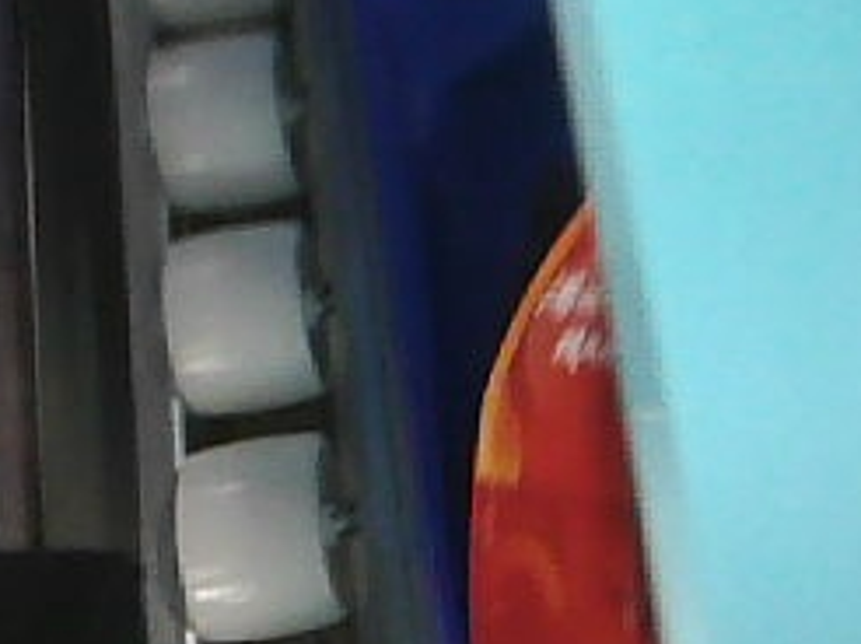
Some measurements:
1. Does the width of the white roller track near (x=236, y=348) exceed 6 centimeters? Yes or no?
No.
2. Where along the depth axis is the white roller track near (x=236, y=348), counting from the camera? Round it.
29 centimeters.
